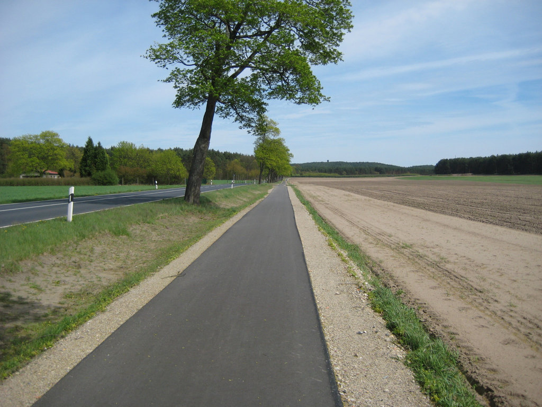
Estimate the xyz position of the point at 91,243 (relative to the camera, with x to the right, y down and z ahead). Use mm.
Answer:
(-4423, 984, 8812)

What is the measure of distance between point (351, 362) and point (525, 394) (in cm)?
168

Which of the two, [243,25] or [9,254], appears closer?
[9,254]

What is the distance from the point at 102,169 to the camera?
68.4m

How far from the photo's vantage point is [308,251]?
9758 millimetres

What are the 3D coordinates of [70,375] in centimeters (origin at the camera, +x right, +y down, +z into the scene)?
(-193, 166, 345)

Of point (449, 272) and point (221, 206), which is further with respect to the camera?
point (221, 206)

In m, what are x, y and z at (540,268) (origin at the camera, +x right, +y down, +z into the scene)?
(6.13, 1.49, 8.15)

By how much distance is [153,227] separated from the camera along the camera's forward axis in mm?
12711

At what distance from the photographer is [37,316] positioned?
4992 mm

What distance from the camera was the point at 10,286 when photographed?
563 centimetres

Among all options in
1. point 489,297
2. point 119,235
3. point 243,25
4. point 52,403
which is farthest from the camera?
point 243,25

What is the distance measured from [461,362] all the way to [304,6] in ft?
55.6

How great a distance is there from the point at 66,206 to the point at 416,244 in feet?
49.2

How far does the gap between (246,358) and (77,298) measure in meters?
3.60

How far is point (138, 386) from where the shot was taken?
329 centimetres

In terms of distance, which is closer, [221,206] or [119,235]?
[119,235]

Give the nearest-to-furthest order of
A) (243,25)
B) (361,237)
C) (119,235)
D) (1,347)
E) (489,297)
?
(1,347)
(489,297)
(119,235)
(361,237)
(243,25)

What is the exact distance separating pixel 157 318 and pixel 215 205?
1738 cm

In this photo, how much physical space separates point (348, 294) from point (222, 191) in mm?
27043

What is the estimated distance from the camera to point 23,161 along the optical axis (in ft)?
237

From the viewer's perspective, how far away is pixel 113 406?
2984 millimetres

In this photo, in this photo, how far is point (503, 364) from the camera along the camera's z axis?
408 cm
